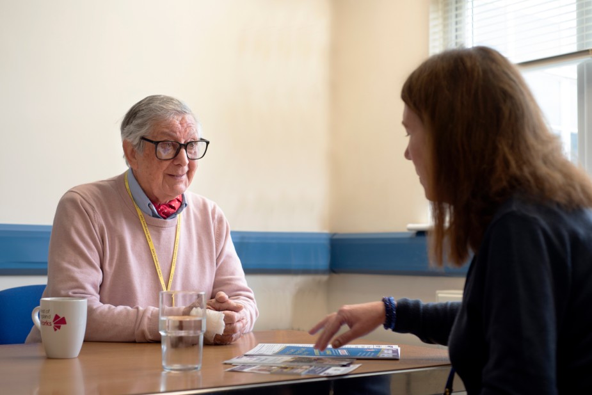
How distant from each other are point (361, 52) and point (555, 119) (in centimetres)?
123

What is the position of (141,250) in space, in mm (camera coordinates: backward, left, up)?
(-2098, 506, -174)

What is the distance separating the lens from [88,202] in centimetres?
205

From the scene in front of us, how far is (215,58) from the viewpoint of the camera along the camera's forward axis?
3.32 m

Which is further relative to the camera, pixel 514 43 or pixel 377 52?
pixel 377 52

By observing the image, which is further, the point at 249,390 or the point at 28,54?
the point at 28,54

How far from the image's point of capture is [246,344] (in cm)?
172

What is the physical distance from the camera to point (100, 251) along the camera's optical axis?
2.00 metres

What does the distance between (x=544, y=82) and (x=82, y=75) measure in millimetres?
2081

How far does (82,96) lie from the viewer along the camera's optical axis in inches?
111

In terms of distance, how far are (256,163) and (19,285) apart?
4.53ft

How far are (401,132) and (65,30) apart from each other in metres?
1.74

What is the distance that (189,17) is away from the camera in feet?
10.6

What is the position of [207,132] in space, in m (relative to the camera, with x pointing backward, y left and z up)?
(-3.27, 0.45, 0.33)

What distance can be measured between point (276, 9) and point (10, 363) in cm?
270

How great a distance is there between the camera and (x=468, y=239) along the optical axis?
1207 mm

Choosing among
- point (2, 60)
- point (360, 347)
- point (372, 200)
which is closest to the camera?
point (360, 347)

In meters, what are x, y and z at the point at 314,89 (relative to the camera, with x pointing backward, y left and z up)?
(-3.78, -0.11, 0.63)

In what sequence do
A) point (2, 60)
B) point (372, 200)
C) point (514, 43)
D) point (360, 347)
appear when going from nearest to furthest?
point (360, 347) → point (2, 60) → point (514, 43) → point (372, 200)

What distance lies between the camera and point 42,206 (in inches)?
105

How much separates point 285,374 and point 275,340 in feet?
1.75

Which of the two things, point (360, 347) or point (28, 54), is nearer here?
point (360, 347)

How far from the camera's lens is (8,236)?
8.30 feet
